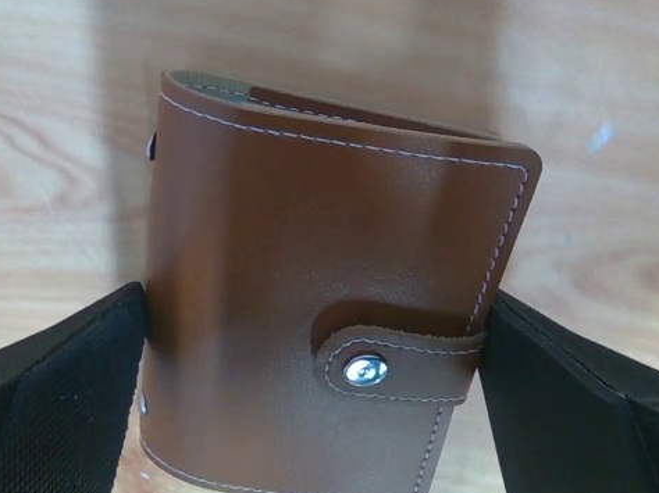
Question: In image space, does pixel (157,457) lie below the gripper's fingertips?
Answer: yes

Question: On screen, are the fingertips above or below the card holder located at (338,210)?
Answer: below

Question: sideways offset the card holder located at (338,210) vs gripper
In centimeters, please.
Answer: 0.5 cm to the right

